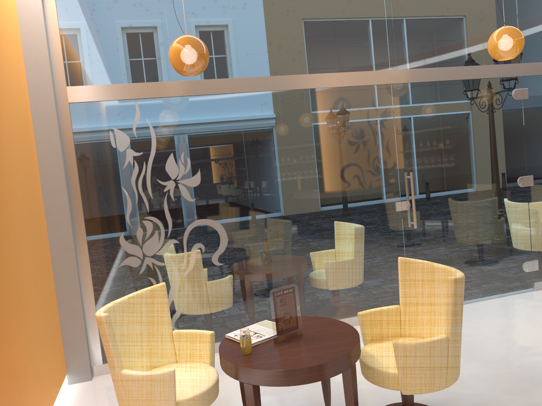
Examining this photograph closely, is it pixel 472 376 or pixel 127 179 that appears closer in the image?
pixel 472 376

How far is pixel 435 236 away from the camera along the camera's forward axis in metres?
5.16

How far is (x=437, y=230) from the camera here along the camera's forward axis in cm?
516

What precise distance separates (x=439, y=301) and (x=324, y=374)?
1.09 m

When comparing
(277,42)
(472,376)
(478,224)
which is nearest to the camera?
(472,376)

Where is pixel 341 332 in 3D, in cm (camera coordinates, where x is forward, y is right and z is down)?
(294, 44, 81)

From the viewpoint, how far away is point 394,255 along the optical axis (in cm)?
504

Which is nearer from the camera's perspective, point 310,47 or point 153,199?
point 153,199

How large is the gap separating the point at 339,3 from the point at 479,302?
360cm

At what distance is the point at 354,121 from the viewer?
486cm

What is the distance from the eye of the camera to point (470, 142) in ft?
17.1

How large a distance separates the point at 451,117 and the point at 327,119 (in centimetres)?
145

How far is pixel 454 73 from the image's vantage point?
201 inches

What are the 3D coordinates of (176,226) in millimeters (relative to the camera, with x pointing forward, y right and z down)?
(4452, -896, 223)

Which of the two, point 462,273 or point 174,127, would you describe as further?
point 174,127

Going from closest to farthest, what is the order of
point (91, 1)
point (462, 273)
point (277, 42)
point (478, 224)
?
1. point (462, 273)
2. point (91, 1)
3. point (277, 42)
4. point (478, 224)

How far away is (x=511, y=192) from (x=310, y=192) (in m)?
2.43

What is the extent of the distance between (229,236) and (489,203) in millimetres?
2986

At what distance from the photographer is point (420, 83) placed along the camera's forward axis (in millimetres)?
5023

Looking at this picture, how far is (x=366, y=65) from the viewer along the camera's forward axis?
486 cm

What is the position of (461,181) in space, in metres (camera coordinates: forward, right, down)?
(5.20, 2.11, -0.24)

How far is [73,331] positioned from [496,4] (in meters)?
5.52

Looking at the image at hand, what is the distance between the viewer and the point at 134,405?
2677 millimetres
